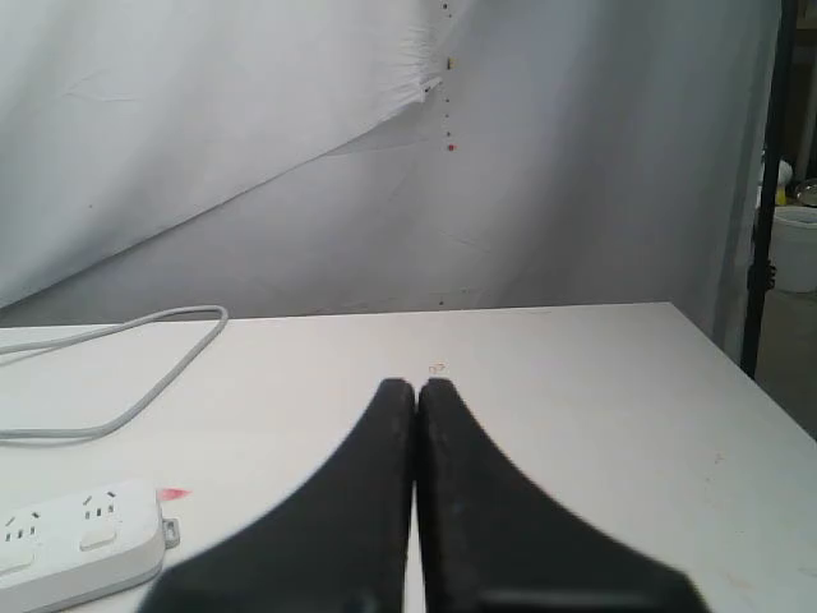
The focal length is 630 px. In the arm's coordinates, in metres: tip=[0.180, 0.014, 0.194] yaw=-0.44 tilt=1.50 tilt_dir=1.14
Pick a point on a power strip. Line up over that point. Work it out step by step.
Power strip: pixel (86, 545)
Going straight down, the gripper lands: below the picture
Gap right in the picture ≈ -0.179 m
Gap up in the picture ≈ 0.160 m
Picture right, in the arm's axes = (cos(yaw), sin(yaw)) = (cos(-0.44), sin(-0.44)) = (0.905, -0.426)
Picture up, in the arm's axes = (-sin(yaw), cos(yaw)) = (0.426, 0.905)
Move = gap right * picture right + gap up * picture up = -0.179 * (0.905, -0.426) + 0.160 * (0.426, 0.905) = (-0.094, 0.221) m
Target = tip + move = (0.180, 0.014) + (-0.094, 0.221) = (0.086, 0.235) m
Distance to move = sqrt((-0.094)^2 + 0.221^2) = 0.240 m
Lined up before moving (within 0.02 m)? 0.240 >= 0.02, so no
